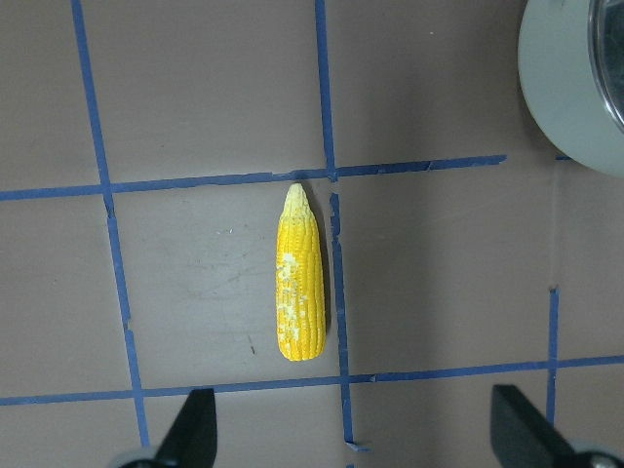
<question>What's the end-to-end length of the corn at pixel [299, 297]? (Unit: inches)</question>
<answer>My estimate is 7.3 inches.</answer>
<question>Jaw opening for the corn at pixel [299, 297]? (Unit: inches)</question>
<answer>Around 1.9 inches, I'd say.</answer>
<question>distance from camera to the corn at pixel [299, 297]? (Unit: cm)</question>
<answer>Maybe 46.5 centimetres.</answer>
